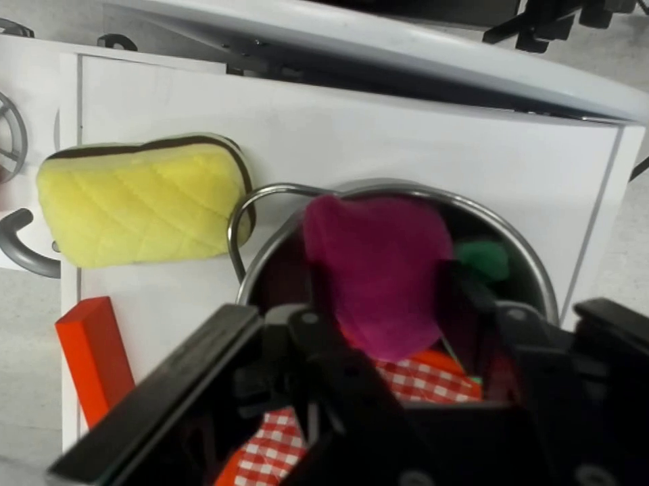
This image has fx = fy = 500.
<question>I need to know: is the point at <478, 143> nearer the camera than the metal pot near <543, 280> is? Return a boolean.</question>
<answer>false</answer>
<question>Report the depth value at the purple plushy near <378, 246>.</question>
<answer>roughly 162 mm</answer>
<question>is the point at <389, 109> behind the point at <179, 372> depth-wise
Return a boolean.</question>
<answer>true</answer>
<question>What is the depth value of the point at <124, 425>?</question>
<answer>roughly 87 mm</answer>
